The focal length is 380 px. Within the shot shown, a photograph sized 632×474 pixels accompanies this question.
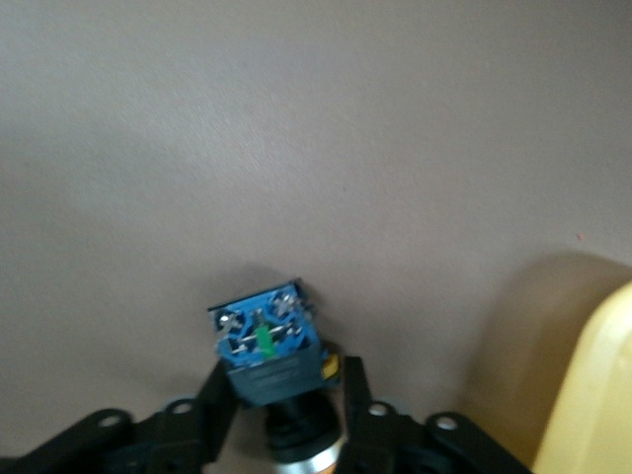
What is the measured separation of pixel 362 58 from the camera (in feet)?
0.53

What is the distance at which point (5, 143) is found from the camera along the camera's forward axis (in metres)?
0.17

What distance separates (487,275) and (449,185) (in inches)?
1.62

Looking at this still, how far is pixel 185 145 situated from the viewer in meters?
0.17

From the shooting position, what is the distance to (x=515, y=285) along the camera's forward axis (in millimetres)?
160

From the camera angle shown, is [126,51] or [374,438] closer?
[374,438]

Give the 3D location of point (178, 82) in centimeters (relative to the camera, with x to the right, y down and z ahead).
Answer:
(-6.1, -6.8, 16.6)

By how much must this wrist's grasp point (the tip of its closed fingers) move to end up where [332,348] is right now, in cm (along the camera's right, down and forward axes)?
(1.7, -1.2, 0.1)

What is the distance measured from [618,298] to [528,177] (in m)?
0.06

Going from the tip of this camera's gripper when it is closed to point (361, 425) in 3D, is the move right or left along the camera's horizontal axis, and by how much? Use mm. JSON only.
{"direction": "right", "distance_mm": 23}

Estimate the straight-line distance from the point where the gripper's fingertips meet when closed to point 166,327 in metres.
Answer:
0.06

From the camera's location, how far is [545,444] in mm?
135

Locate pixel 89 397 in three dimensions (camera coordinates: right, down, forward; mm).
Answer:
(-102, 71, 169)

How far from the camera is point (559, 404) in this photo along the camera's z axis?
0.439 ft

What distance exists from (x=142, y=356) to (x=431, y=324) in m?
0.13

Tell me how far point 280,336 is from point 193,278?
5.6cm

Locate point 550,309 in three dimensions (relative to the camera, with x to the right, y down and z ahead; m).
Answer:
(0.097, 0.030, 0.159)

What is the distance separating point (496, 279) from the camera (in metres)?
0.16

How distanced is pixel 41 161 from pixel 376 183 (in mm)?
148

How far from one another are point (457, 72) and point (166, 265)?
15.0 centimetres

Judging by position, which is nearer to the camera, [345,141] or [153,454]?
[153,454]

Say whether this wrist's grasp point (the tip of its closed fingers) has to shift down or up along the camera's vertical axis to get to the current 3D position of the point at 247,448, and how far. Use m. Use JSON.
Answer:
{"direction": "down", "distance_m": 0.033}

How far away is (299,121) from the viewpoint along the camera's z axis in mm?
164

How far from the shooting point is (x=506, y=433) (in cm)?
16.0
